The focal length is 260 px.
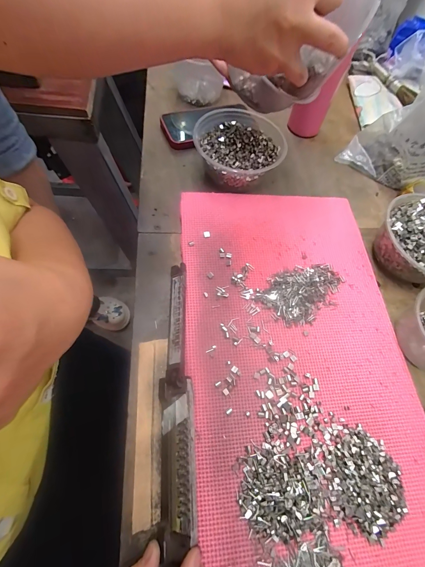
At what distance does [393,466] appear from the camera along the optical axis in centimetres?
24.4

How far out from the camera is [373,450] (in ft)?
0.824

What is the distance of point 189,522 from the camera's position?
20.5 cm

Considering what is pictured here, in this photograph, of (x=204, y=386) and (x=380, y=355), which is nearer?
(x=204, y=386)

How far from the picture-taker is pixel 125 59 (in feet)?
0.734

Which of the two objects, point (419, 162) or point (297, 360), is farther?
point (419, 162)

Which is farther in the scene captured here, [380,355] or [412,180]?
[412,180]

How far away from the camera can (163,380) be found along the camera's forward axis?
26.6cm

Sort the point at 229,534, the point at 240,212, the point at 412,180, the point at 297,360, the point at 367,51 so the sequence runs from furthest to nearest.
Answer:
the point at 367,51 → the point at 412,180 → the point at 240,212 → the point at 297,360 → the point at 229,534

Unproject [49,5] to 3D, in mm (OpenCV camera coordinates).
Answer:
(-99, -170, 176)

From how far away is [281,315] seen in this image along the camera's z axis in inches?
12.41

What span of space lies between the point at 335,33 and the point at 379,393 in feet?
1.161

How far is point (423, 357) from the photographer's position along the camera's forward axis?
1.027 feet

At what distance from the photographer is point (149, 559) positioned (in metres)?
0.193

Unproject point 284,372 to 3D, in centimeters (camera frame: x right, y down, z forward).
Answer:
(8.3, 10.3, 28.3)

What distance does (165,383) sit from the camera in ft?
0.862

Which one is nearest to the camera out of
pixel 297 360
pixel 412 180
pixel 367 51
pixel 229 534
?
pixel 229 534

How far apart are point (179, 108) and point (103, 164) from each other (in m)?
0.255

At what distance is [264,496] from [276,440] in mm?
49

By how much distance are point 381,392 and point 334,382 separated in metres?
0.056

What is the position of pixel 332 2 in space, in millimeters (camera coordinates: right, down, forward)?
(100, -231, 230)

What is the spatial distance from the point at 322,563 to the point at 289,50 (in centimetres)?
45.3

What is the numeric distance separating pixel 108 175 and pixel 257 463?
2.309 feet
